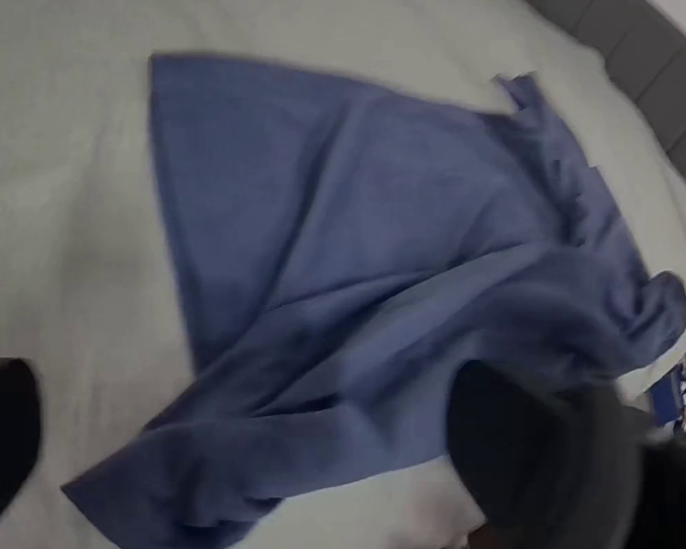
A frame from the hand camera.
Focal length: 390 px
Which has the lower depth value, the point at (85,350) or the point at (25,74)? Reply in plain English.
That's the point at (85,350).
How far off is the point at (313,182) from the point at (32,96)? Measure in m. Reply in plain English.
Somewhere around 0.21 m.
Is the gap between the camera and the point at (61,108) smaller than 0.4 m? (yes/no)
Yes.
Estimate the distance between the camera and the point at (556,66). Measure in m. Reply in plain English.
The depth is 0.75 m.
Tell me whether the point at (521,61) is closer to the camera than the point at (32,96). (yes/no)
No.
